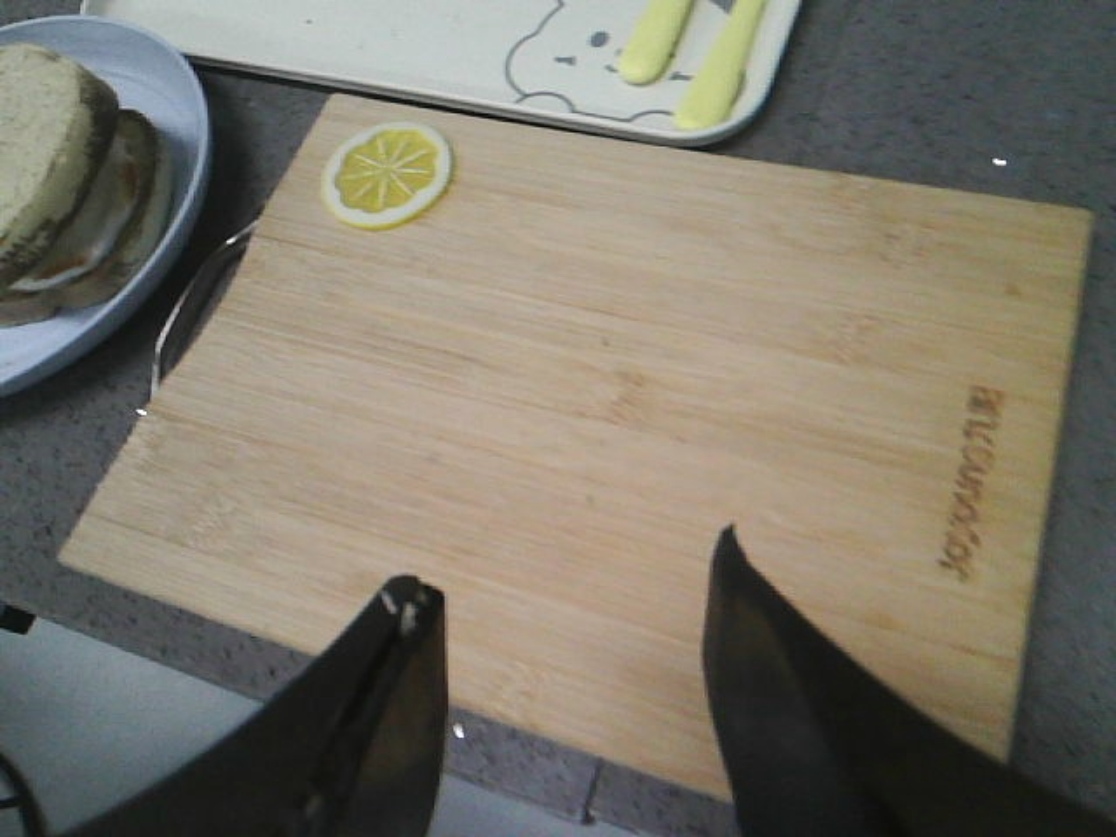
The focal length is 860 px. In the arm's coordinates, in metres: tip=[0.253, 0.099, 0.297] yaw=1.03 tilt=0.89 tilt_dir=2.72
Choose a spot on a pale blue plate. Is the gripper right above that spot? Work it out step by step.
Pale blue plate: at (149, 74)
Where the gripper would land: (659, 775)
Offset right in the picture ≈ -0.230 m
Offset up in the picture ≈ 0.331 m
Picture right, in the arm's axes = (cos(yaw), sin(yaw)) = (cos(1.03), sin(1.03)) = (0.515, 0.857)
Picture up, in the arm's axes = (-sin(yaw), cos(yaw)) = (-0.857, 0.515)
Move = offset right × picture right + offset up × picture up = -0.230 × (0.515, 0.857) + 0.331 × (-0.857, 0.515) = (-0.402, -0.027) m
Target = tip + move = (0.253, 0.099) + (-0.402, -0.027) = (-0.149, 0.072) m
Length of the move = √((-0.402)² + (-0.027)²) = 0.403 m
Lined up (within 0.02 m)? 0.403 ≥ 0.02, so no
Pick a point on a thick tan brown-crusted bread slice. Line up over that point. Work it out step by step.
Thick tan brown-crusted bread slice: at (60, 108)
Where the gripper would land: (659, 775)
Offset right in the picture ≈ -0.222 m
Offset up in the picture ≈ 0.252 m
Picture right, in the arm's axes = (cos(yaw), sin(yaw)) = (cos(1.03), sin(1.03)) = (0.515, 0.857)
Picture up, in the arm's axes = (-sin(yaw), cos(yaw)) = (-0.857, 0.515)
Move = offset right × picture right + offset up × picture up = -0.222 × (0.515, 0.857) + 0.252 × (-0.857, 0.515) = (-0.330, -0.060) m
Target = tip + move = (0.253, 0.099) + (-0.330, -0.060) = (-0.077, 0.039) m
Length of the move = √((-0.330)² + (-0.060)²) = 0.335 m
Lined up to begin with (within 0.02 m)? 0.335 ≥ 0.02, so no
